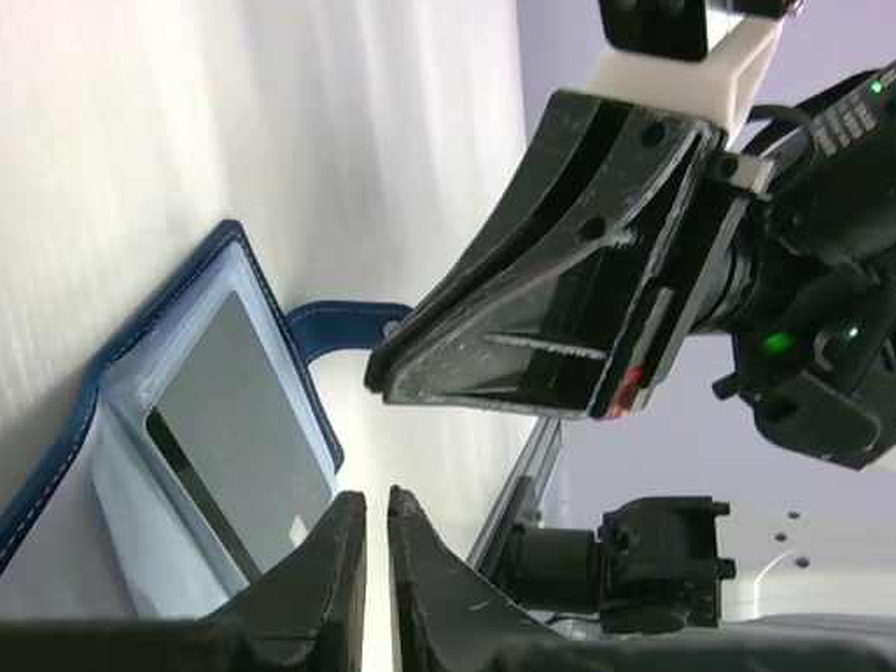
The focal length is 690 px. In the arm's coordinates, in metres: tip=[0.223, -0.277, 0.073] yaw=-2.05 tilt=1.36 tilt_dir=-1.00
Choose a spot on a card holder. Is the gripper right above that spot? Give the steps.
Card holder: at (193, 464)
Going straight down, the gripper lands at: (175, 506)
Gap right in the picture ≈ 0.004 m
Gap up in the picture ≈ 0.011 m
Picture right, in the arm's axes = (cos(yaw), sin(yaw)) = (cos(-2.05), sin(-2.05)) = (-0.461, -0.887)
Picture up, in the arm's axes = (-sin(yaw), cos(yaw)) = (0.887, -0.461)
Move = gap right × picture right + gap up × picture up = 0.004 × (-0.461, -0.887) + 0.011 × (0.887, -0.461) = (0.008, -0.009) m
Target = tip + move = (0.223, -0.277) + (0.008, -0.009) = (0.231, -0.286) m
Distance to move = √(0.008² + (-0.009)²) = 0.012 m
Lined up (within 0.02 m)? 0.012 < 0.02, so yes
